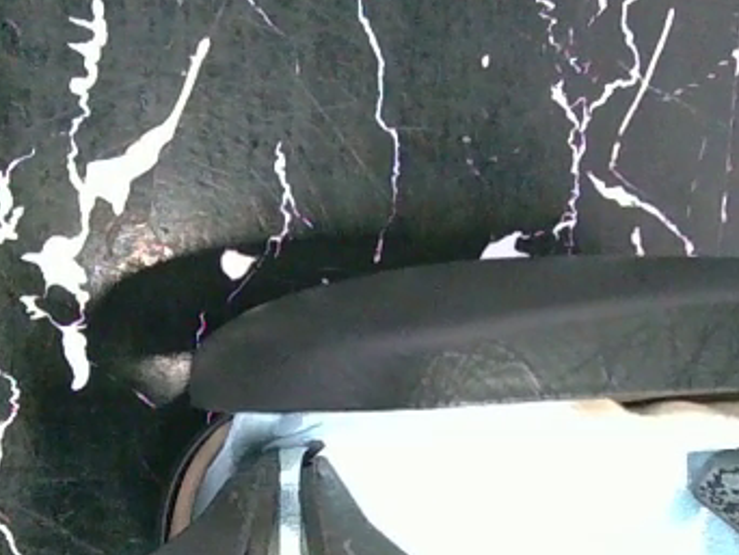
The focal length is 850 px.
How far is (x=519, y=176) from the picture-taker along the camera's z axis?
17.7cm

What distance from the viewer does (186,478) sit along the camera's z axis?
0.151m

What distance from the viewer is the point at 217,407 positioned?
121 millimetres

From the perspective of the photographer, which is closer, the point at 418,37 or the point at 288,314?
the point at 288,314

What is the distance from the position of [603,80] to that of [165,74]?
92 mm

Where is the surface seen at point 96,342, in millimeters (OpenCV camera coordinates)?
(-48, 11, 144)

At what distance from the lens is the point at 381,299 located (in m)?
0.131

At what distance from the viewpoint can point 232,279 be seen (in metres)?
0.153

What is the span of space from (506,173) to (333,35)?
0.044 metres

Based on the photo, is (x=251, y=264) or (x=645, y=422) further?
(x=645, y=422)

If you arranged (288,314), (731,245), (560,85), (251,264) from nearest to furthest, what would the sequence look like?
(288,314) < (251,264) < (560,85) < (731,245)

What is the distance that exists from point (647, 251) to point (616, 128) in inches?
1.08

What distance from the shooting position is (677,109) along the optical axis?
192mm

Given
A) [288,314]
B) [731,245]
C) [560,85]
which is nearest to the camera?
[288,314]

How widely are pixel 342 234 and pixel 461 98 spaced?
3.6 centimetres

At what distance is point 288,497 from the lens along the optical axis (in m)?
0.147

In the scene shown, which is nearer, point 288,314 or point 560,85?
point 288,314

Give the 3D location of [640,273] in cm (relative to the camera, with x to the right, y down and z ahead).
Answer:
(4.1, 0.0, 13.4)

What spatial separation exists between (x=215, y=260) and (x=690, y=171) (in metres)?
0.109

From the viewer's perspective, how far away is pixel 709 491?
188mm

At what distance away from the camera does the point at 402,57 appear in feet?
0.542

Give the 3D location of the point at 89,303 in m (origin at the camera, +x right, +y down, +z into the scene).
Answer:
(-0.049, 0.004, 0.143)

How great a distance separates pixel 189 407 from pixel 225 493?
1.38 inches
